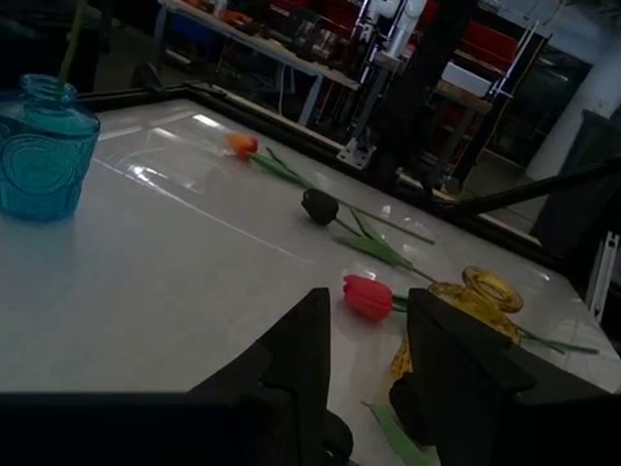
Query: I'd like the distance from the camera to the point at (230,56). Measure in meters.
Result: Approximately 3.611 meters.
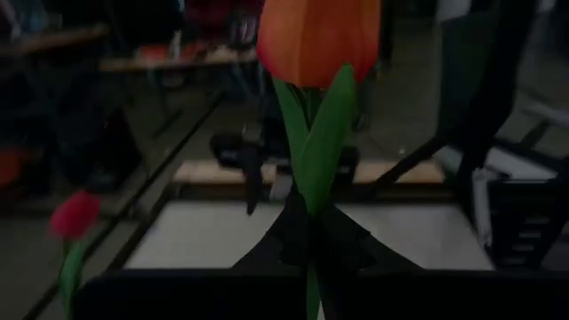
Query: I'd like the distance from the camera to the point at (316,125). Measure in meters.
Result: Approximately 0.089 meters.
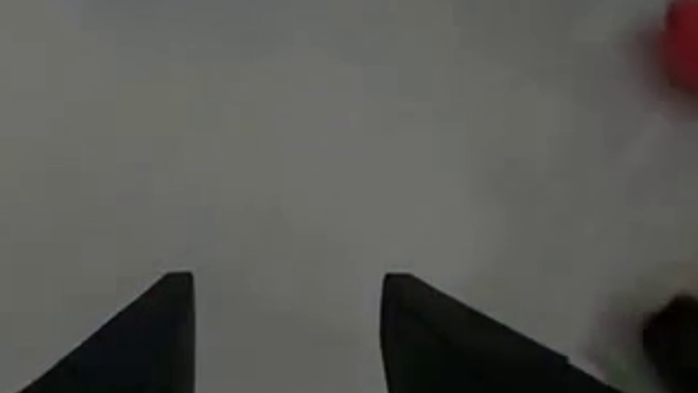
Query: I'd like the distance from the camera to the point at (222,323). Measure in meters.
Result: Approximately 0.274 meters.
